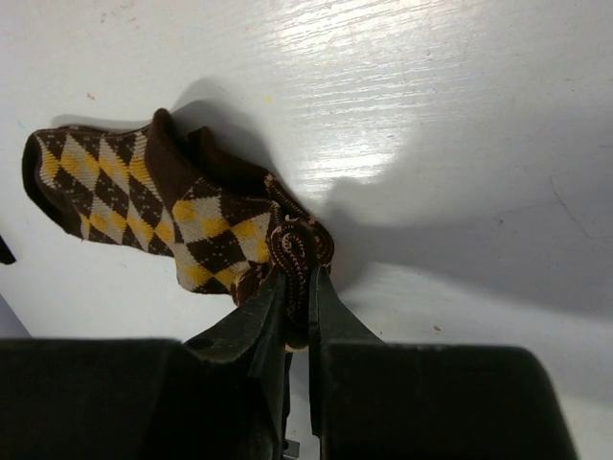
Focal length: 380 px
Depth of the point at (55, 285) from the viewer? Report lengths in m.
0.404 meters or so.
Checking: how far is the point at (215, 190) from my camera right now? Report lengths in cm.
Depth: 16.3 centimeters.
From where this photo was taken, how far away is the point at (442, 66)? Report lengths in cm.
That's 10.7 centimeters.
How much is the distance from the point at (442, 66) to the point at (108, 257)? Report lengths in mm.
roughly 281 millimeters
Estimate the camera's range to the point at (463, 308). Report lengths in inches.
It's roughly 5.7 inches from the lens.
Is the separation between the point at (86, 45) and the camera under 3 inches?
No
